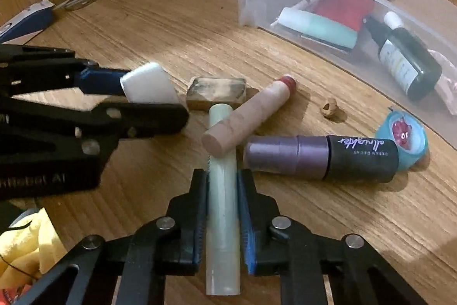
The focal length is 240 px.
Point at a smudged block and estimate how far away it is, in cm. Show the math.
Pixel: (215, 91)
Endpoints: (186, 93), (247, 95)
Apparent size = √((247 − 186)² + (95 − 93)²) = 61 px
Physical size ≈ 4.0 cm
Depth = focal length × physical size ÷ apparent size = 240 × 4.0 ÷ 61 = 15.7 cm
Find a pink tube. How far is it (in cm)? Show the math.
Pixel: (248, 112)
Endpoints: (242, 104), (258, 126)
Apparent size = √((258 − 242)² + (126 − 104)²) = 27 px
Physical size ≈ 1.5 cm
Depth = focal length × physical size ÷ apparent size = 240 × 1.5 ÷ 27 = 13.3 cm
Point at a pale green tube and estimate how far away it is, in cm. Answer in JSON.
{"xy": [222, 229], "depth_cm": 9.9}
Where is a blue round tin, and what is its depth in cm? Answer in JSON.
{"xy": [404, 136], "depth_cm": 12.1}
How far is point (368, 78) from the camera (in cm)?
16.7
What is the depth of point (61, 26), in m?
0.268
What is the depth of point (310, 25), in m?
0.177
